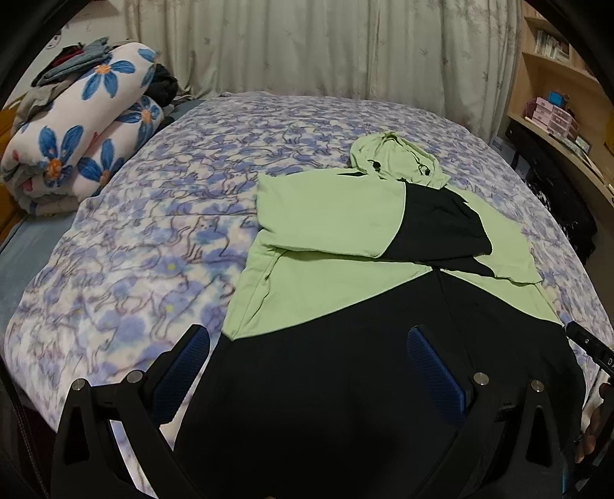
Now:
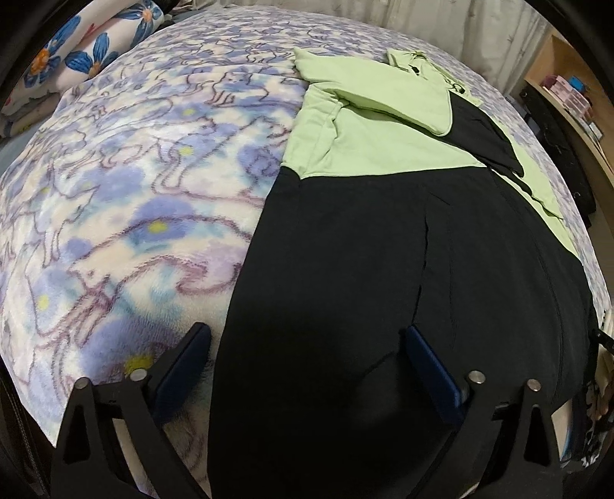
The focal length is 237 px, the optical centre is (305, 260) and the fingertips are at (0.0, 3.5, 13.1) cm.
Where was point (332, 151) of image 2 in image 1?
[261, 309]
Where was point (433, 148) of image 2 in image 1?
[362, 278]
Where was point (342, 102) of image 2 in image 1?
[279, 252]
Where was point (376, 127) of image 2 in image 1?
[307, 271]
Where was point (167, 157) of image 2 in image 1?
[158, 312]
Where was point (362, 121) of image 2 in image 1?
[295, 268]
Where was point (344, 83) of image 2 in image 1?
[280, 232]
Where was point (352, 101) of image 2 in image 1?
[288, 249]
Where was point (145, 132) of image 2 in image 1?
[143, 283]
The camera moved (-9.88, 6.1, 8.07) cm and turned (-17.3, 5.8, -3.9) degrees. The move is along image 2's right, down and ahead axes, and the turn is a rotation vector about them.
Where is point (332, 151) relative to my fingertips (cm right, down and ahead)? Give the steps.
Same point in image 1: (261, 309)
Lens distortion: small
Corrected for the turn = (261, 309) rotated by (17.3, -5.8, 3.9) degrees = (235, 233)
Shift in x = 235 - 332 = -97 px
Pixels from centre = 235 - 305 = -70 px
Depth = (focal length · move right - pixels from centre · move ahead) / shift = (237 · (-9.88) - (-70) · 8.07) / (-97) = (-2341.56 - (-564.9)) / (-97) = -1776.66 / (-97) = 18.3 cm
Right of the camera ≈ 2.3 cm
Down from the camera ≈ -9.2 cm
Offset = (right, down, depth) - fingertips = (2.3, -9.2, 18.3) - (0.0, 3.5, 13.1) = (2.3, -12.7, 5.2) cm
Would closing now pinch that exact spot? no
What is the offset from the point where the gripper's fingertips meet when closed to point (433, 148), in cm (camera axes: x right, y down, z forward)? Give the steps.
Same point in image 1: (362, 278)
Lens distortion: too large to triangulate
Depth ≈ 21.5 cm
Right of the camera ≈ 14.3 cm
Down from the camera ≈ -12.5 cm
Offset = (right, down, depth) - fingertips = (14.3, -12.5, 21.5) - (0.0, 3.5, 13.1) = (14.3, -16.0, 8.4) cm
Would closing now pinch that exact spot? no
